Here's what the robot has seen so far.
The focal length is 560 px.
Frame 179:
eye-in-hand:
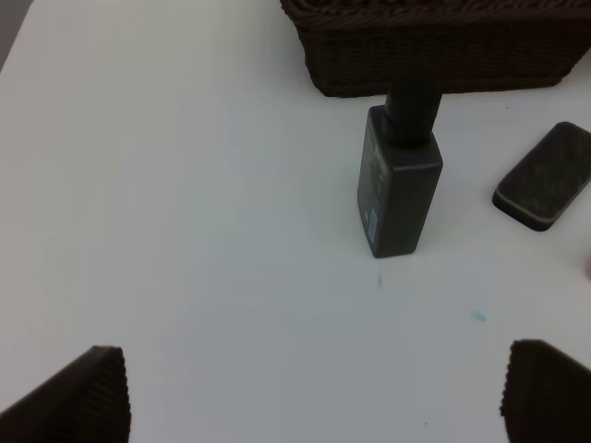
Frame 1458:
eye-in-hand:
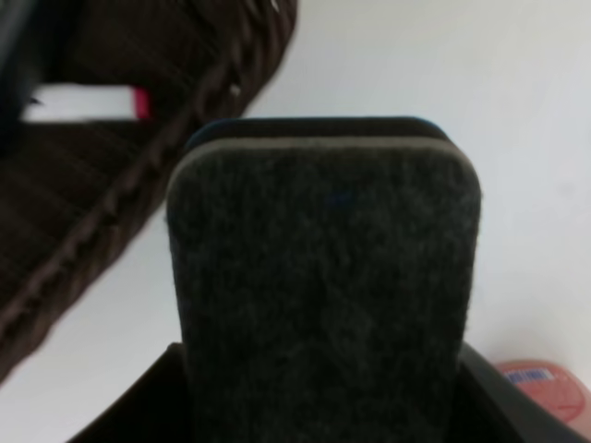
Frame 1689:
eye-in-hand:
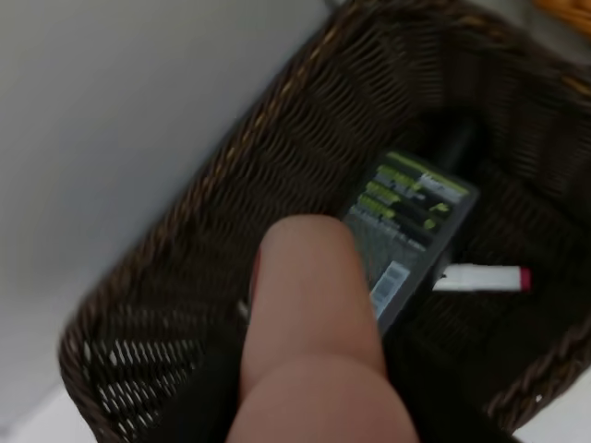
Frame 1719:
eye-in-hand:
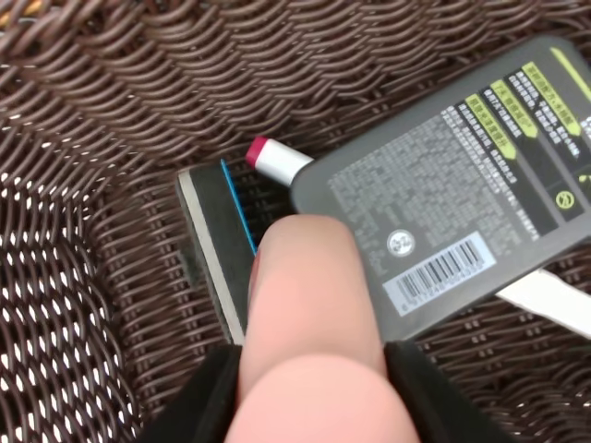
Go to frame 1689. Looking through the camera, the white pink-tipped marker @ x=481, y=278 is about 32 cm away.
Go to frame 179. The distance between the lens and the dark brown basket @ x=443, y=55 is 47 cm.
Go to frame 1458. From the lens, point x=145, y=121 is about 23 cm away.
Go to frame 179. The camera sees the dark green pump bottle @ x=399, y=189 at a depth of 35 cm.
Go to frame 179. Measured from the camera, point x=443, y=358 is 37 cm away.
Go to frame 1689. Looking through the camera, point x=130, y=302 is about 33 cm away.
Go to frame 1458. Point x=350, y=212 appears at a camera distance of 8 cm.
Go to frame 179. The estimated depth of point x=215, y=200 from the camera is 44 cm.
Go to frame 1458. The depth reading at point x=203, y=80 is 23 cm.
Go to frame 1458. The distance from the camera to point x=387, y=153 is 8 cm.
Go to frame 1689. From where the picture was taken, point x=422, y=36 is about 29 cm away.
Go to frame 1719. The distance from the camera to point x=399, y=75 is 22 cm.
